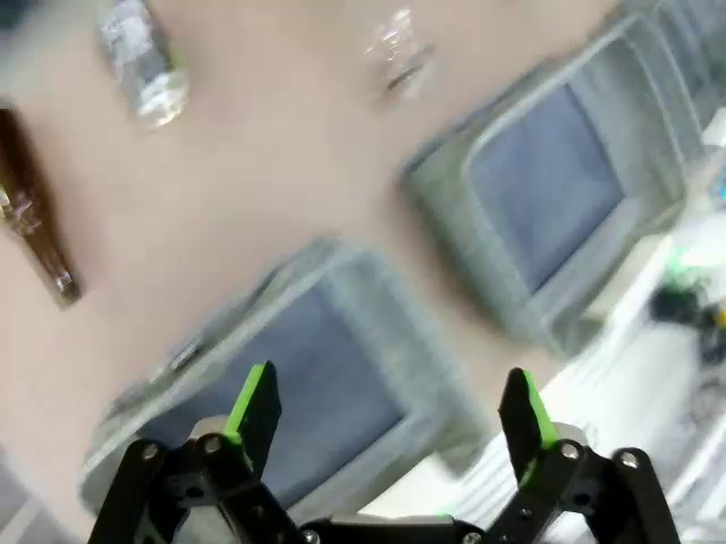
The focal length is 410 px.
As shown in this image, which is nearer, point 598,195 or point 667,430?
point 598,195

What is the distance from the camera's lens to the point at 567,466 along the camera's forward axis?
0.302 ft

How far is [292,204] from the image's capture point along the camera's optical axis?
0.359 metres

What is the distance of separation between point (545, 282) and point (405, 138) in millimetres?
219

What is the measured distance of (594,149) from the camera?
1.413ft

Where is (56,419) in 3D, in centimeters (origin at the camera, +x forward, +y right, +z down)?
(31.2, -30.6, 14.1)

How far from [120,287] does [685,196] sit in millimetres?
607

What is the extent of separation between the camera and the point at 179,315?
342 mm

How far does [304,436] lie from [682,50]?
811mm

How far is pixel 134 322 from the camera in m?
0.331

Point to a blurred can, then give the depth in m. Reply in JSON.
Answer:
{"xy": [142, 59], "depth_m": 0.272}

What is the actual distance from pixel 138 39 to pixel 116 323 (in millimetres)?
252

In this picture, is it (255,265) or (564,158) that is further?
(564,158)

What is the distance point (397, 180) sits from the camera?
380 millimetres

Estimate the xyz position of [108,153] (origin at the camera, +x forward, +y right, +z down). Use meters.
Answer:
(0.313, -0.232, -0.113)

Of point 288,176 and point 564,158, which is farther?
point 564,158

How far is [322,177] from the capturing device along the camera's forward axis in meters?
0.364

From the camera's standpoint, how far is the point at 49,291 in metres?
0.307
